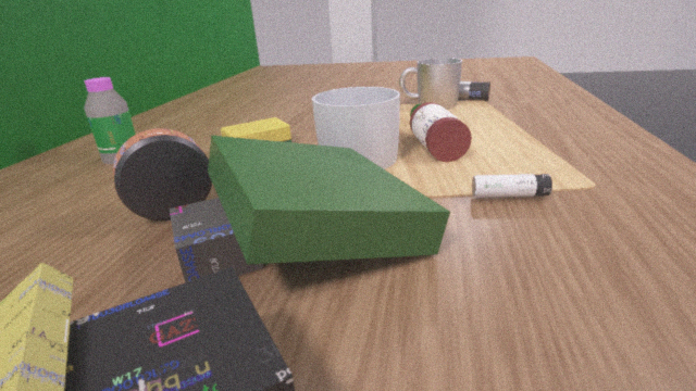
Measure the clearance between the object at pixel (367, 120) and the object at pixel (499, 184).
0.107 m

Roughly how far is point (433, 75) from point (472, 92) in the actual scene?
0.102 m

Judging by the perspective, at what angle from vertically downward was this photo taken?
64°

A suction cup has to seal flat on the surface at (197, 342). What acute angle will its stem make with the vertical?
0°

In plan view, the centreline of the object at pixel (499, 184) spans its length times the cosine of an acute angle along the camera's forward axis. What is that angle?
84°

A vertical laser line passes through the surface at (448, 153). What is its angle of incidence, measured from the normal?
90°

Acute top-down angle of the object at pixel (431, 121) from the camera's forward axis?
4°

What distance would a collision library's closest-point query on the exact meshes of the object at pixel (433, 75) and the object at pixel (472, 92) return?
0.008 m

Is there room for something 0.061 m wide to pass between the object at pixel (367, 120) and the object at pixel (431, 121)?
no

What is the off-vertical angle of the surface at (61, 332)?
34°

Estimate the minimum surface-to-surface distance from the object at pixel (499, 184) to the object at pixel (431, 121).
0.083 m

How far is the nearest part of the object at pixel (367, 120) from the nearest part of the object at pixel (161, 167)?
0.130 m

